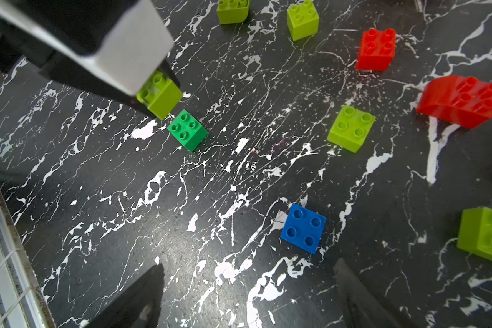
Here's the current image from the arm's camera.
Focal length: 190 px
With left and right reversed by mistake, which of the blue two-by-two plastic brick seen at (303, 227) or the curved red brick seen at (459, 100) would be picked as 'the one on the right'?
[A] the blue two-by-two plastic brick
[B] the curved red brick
A
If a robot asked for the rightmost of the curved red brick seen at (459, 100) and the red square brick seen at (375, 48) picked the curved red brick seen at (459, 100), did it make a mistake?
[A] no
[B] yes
A
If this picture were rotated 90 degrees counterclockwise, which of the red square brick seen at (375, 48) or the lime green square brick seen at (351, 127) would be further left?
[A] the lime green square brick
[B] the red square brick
B
